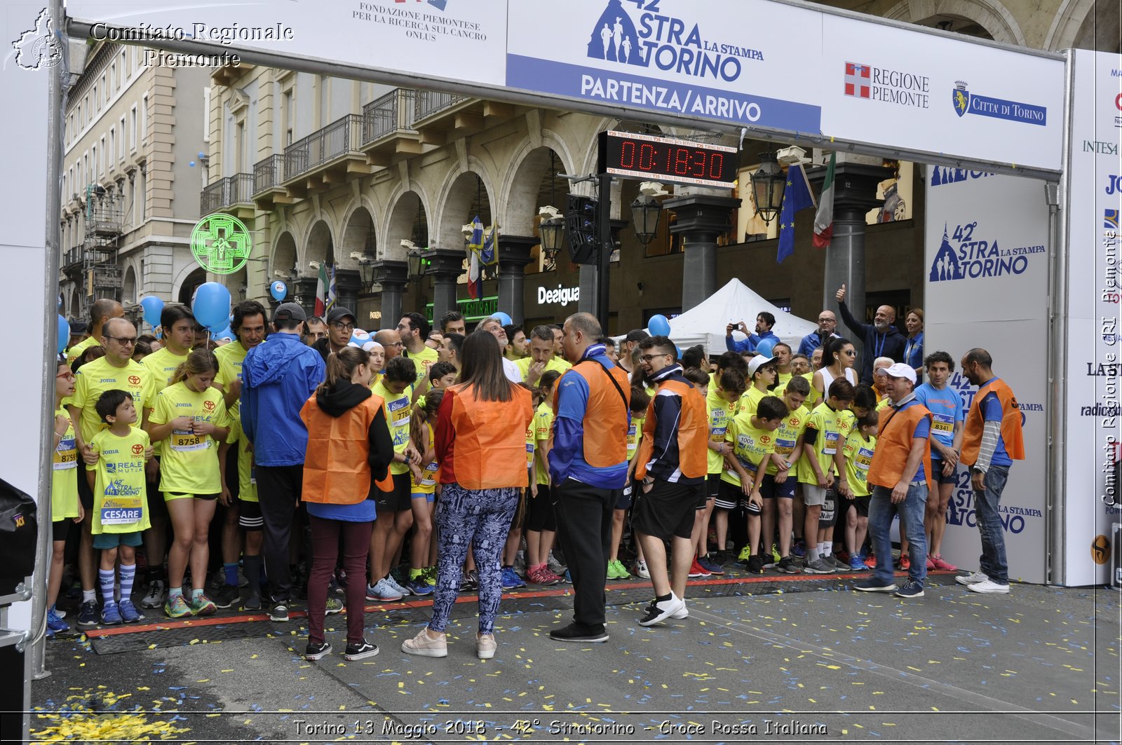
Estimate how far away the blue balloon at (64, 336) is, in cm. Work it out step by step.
Endpoints: (62, 315), (61, 353)
Real size ≈ 26.3 cm
Size in pixels = √((62 - 61)² + (353 - 315)²) = 38 px
Focal length ≈ 1010 px
Distance from the camera = focal length × real size / size in pixels = 1010 × 26.3 / 38 = 699.0 cm
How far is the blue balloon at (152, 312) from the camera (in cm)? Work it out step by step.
Endpoints: (152, 295), (152, 326)
Real size ≈ 36.0 cm
Size in pixels = 326 - 295 = 31 px
Distance from the camera = focal length × real size / size in pixels = 1010 × 36.0 / 31 = 1172.9 cm
